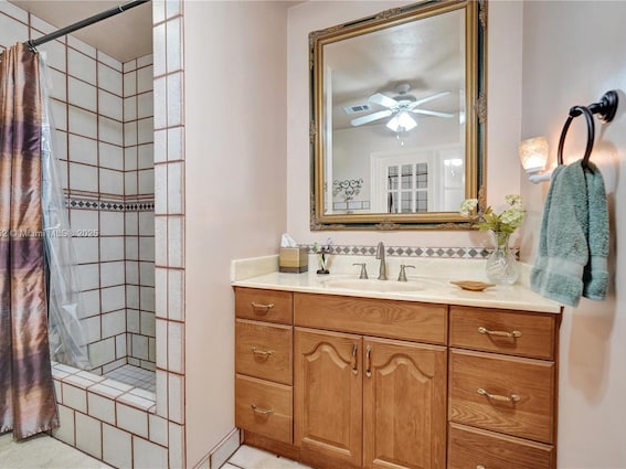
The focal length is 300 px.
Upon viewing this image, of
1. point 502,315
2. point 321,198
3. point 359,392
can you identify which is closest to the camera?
point 502,315

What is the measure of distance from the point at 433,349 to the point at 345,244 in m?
0.82

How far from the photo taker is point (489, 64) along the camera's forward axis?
1.50 meters

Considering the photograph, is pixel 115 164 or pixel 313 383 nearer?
pixel 313 383

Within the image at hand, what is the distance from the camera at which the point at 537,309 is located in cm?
98

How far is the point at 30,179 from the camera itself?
1418mm

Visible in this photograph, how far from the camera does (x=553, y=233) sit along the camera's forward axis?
0.79m

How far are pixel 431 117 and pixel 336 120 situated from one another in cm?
53

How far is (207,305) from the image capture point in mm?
1288

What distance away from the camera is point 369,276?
5.59 ft

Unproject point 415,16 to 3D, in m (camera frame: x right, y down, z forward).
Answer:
(0.54, -1.15, 1.60)

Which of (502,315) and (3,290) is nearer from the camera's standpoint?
(502,315)

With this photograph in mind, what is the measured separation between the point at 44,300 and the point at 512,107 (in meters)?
2.42

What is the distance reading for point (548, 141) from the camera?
1.13 meters

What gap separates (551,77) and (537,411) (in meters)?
1.16

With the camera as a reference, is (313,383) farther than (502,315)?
Yes

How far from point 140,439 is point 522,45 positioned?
8.04 feet

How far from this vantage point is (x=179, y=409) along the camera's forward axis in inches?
46.6

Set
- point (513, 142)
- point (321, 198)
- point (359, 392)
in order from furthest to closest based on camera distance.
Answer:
point (321, 198), point (513, 142), point (359, 392)

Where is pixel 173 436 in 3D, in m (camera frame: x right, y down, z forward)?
(-0.55, 0.80, 1.19)

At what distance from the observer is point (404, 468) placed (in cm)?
117

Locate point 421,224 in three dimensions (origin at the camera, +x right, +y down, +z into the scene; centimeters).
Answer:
(58, -5, 163)

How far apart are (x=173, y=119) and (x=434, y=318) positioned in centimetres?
125
